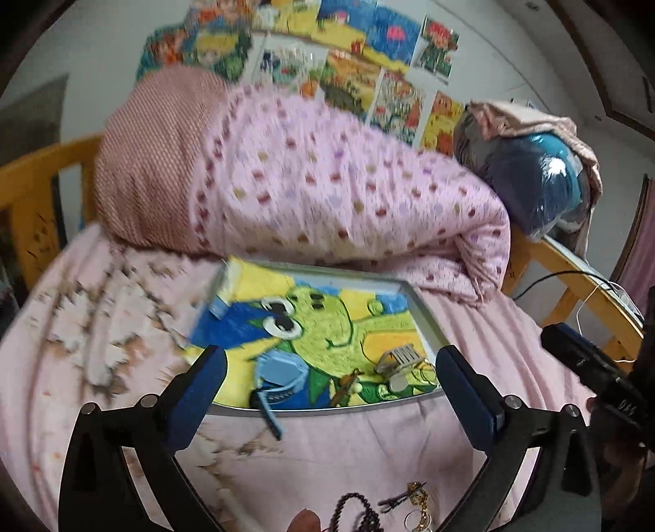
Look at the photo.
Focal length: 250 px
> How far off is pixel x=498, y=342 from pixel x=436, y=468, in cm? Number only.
31.3
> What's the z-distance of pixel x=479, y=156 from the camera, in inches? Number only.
23.9
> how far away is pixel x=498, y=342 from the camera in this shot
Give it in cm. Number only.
41.2
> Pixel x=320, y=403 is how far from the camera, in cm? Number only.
26.2
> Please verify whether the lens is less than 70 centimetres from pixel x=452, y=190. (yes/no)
Yes
